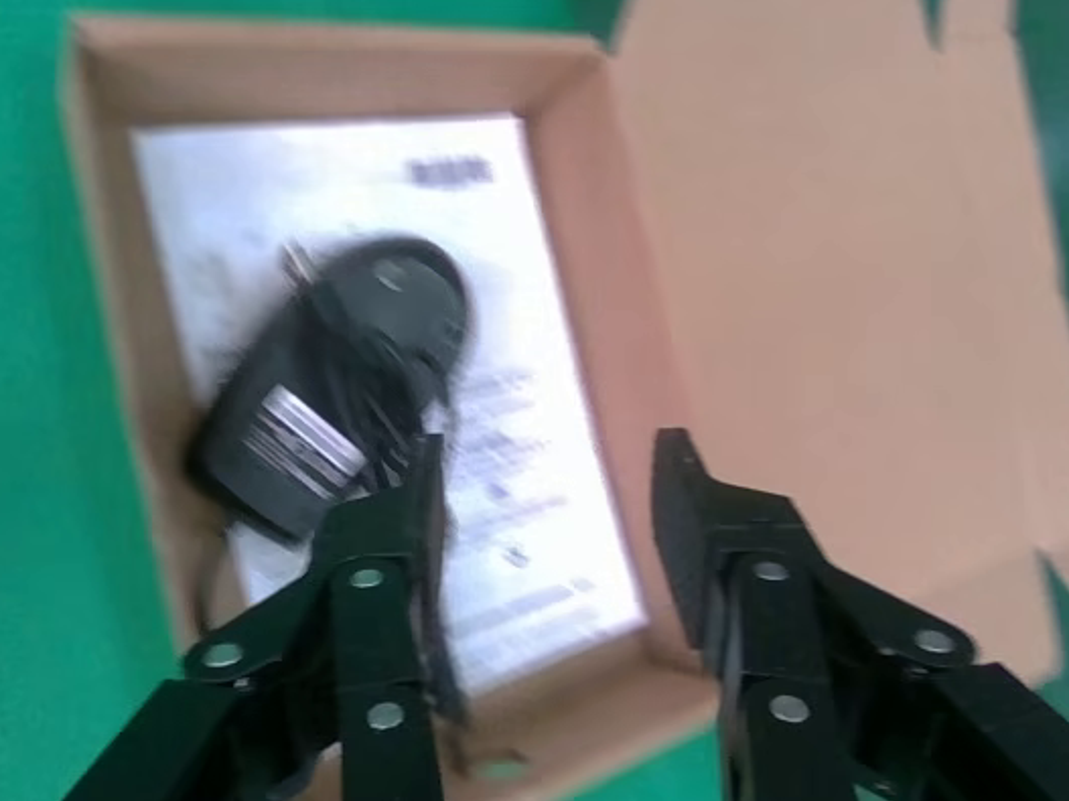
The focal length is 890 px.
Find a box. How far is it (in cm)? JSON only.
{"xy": [788, 177], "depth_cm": 35.9}
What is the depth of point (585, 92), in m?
0.34
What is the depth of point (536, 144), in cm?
35.3
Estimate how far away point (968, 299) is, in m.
0.40
